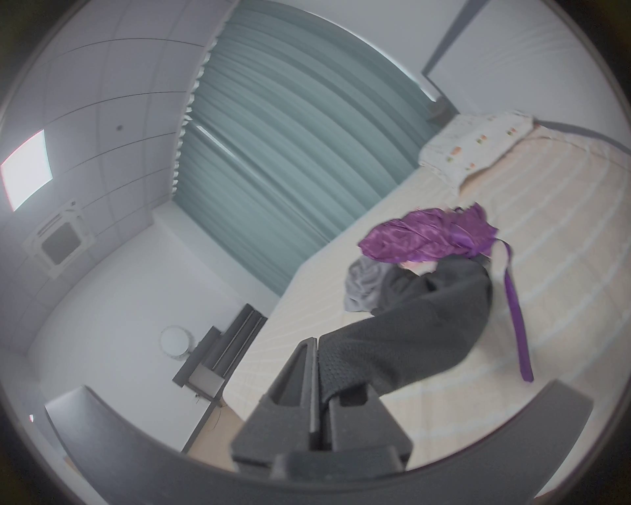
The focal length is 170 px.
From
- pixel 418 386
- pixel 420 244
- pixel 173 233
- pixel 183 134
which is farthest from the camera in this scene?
pixel 173 233

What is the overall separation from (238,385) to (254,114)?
225.5 cm

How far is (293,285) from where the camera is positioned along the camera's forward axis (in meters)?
1.525

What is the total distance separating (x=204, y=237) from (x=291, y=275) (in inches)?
67.64

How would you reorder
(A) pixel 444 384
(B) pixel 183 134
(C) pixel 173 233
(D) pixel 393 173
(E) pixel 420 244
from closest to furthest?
(A) pixel 444 384 < (E) pixel 420 244 < (D) pixel 393 173 < (B) pixel 183 134 < (C) pixel 173 233

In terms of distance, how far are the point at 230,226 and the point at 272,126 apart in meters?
1.571

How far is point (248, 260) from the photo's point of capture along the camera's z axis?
9.069 feet

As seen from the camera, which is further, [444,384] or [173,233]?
[173,233]

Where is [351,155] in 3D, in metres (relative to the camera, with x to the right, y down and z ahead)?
(0.324, -0.870, 1.382)

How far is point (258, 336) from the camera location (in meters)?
1.216

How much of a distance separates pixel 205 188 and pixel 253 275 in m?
1.643

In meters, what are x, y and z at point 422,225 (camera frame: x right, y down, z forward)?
(0.299, -0.078, 0.422)

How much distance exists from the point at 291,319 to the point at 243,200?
172.1 centimetres

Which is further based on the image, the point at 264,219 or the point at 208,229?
the point at 208,229

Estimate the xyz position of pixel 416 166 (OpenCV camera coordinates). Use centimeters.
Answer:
(87.9, -74.8, 124.4)

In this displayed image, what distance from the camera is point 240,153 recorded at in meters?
1.674

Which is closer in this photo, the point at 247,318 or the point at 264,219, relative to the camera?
the point at 264,219

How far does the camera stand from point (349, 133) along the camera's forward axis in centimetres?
127.0

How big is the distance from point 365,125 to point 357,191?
0.609 meters

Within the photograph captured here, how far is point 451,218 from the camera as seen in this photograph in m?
0.367

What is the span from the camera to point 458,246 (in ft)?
1.108

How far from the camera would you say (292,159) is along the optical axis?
1.566 m

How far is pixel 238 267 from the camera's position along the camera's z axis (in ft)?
9.369
